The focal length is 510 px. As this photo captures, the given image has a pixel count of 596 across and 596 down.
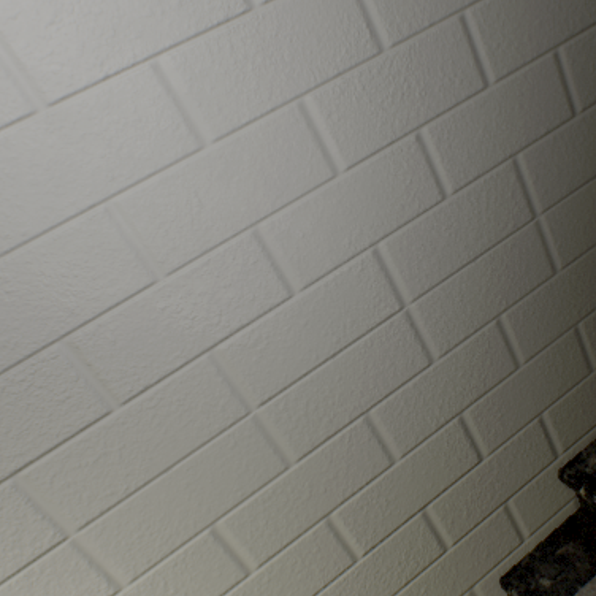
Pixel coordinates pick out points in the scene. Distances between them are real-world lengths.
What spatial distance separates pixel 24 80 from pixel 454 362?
1.02 m

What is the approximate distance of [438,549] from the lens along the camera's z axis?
1.33 m

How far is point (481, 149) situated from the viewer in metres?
1.08

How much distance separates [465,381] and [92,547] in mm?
867

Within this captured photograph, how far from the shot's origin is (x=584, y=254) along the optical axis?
4.04 ft

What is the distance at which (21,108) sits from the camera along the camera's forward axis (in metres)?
0.86

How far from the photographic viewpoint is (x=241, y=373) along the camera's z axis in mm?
1067

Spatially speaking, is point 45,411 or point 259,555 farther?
point 259,555

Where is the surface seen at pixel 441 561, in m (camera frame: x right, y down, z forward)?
(0.39, 0.69, 1.34)

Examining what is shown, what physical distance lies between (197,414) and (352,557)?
0.55 metres

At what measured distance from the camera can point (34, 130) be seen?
873 millimetres

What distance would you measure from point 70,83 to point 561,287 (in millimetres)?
1161

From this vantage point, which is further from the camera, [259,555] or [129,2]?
[259,555]

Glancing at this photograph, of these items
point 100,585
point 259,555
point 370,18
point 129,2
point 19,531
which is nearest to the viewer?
point 129,2

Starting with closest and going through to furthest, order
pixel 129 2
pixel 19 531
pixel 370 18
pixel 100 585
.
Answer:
pixel 129 2
pixel 370 18
pixel 19 531
pixel 100 585

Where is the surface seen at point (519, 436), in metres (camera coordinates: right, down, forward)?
(0.60, 0.37, 1.31)

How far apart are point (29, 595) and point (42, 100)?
2.98ft

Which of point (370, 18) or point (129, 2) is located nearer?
point (129, 2)

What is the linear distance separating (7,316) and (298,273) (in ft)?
1.67

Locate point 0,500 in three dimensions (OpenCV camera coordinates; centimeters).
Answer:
(-52, 36, 101)

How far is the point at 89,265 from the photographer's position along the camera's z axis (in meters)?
0.95

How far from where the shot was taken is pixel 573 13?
1.06 metres

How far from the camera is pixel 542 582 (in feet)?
4.40
